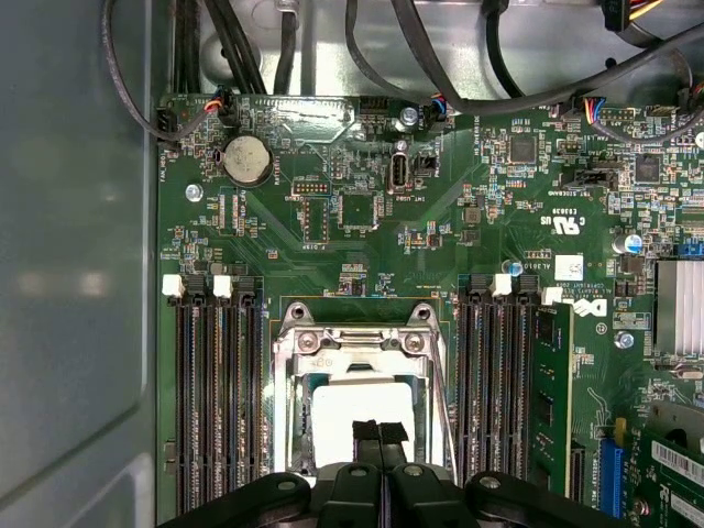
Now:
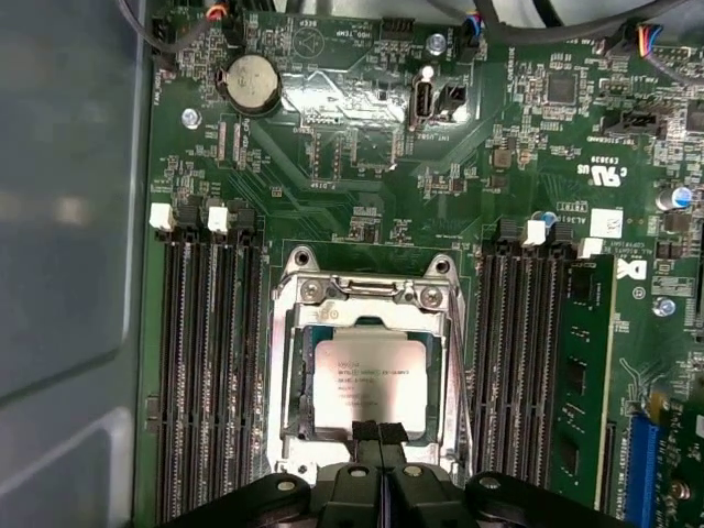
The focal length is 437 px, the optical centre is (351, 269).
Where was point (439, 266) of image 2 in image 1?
[421, 313]
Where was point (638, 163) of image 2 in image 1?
[594, 213]
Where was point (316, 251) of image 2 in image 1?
[310, 305]
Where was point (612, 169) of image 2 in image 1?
[571, 219]
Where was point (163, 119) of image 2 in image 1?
[169, 194]
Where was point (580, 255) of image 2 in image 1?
[543, 302]
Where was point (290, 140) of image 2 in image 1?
[283, 207]
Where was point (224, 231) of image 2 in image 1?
[228, 296]
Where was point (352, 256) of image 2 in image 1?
[342, 309]
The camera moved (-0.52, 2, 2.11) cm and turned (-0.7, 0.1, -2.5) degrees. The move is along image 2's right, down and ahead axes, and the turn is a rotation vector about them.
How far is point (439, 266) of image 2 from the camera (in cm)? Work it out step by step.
In image 1: (421, 313)
Lens distortion: small
Without the rotation = (421, 313) rotated by (0.7, -0.1, 2.5) degrees = (418, 311)
Disparity in y = 311 - 266 = 45 px
Pixels from centre = 311 - 269 = 42 px
Depth = (focal length * move down - pixels from centre * move ahead) / disparity = (437 * 2 - 42 * 2.11) / 45 = (874 - 88.62) / 45 = 785.38 / 45 = 17.5 cm
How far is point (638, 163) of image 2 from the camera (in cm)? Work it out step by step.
In image 1: (594, 213)
Lens distortion: small
Without the rotation = (594, 213) rotated by (0.7, -0.1, 2.5) degrees = (596, 218)
Disparity in y = 218 - 163 = 55 px
Pixels from centre = 218 - 269 = -51 px
Depth = (focal length * move down - pixels from centre * move ahead) / disparity = (437 * 2 - (-51) * 2.11) / 55 = (874 - (-107.61)) / 55 = 981.61 / 55 = 17.8 cm
